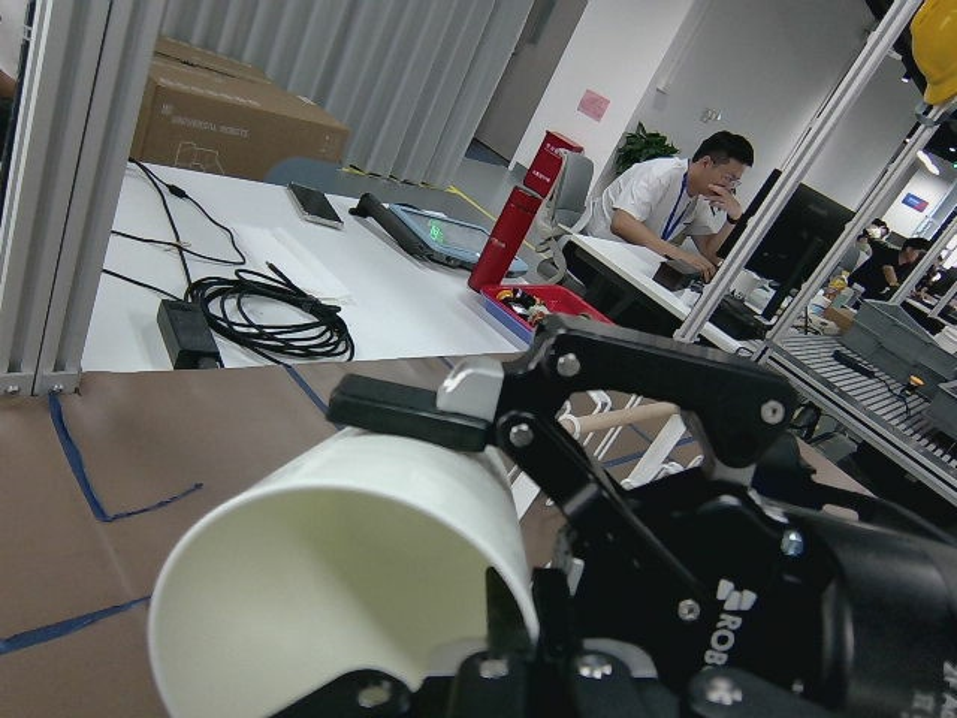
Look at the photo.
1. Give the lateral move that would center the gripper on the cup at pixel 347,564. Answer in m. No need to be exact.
0.05 to the left
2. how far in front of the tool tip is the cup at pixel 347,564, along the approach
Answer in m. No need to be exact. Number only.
0.02
